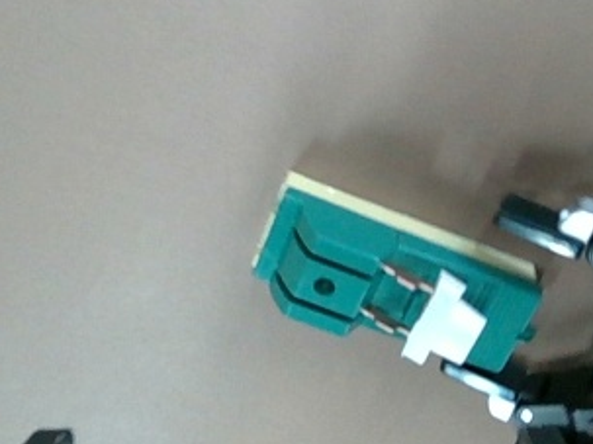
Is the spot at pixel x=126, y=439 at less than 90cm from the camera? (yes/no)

yes

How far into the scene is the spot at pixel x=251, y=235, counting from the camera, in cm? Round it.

35cm

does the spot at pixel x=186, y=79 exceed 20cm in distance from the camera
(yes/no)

yes

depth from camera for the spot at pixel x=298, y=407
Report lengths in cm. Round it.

39cm

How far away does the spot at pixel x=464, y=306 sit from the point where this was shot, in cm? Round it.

31cm

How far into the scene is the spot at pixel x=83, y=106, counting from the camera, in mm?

332mm

